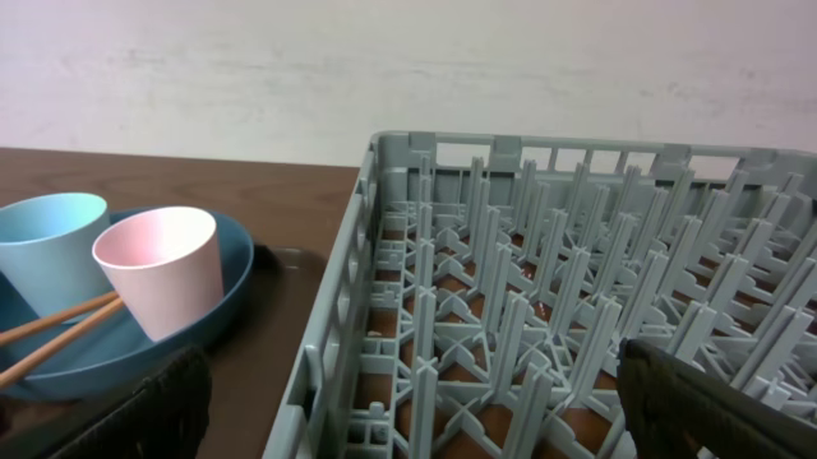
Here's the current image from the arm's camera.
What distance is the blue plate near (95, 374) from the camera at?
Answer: It's about 236 mm away.
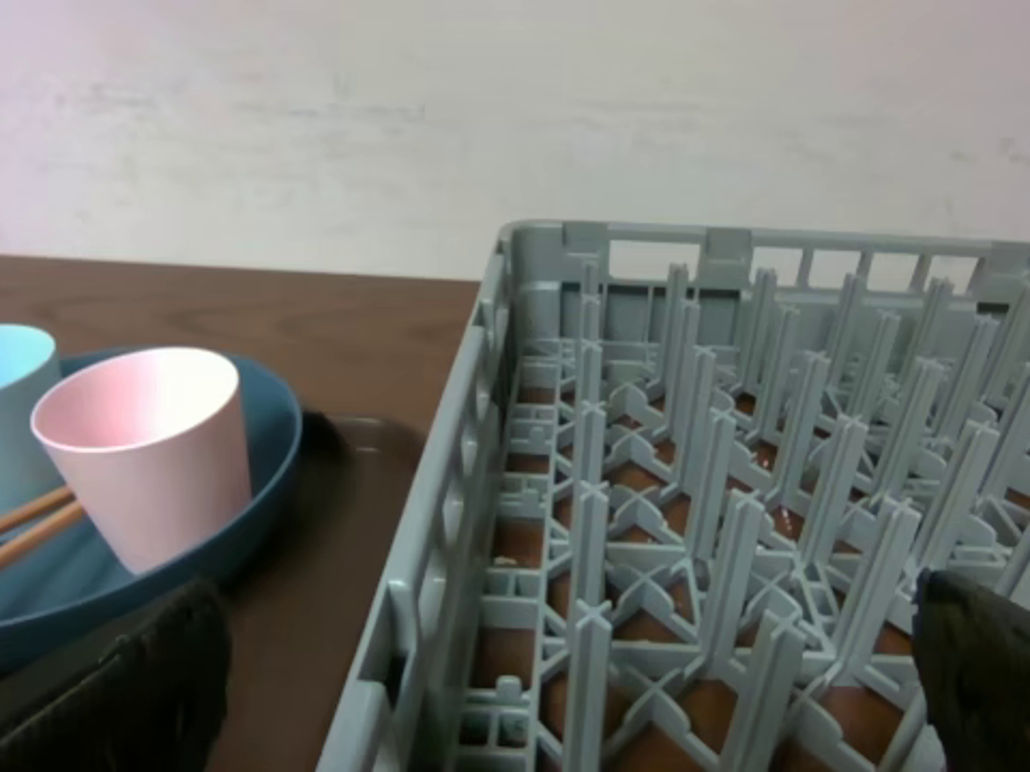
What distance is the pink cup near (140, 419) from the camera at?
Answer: It's about 310 mm away.
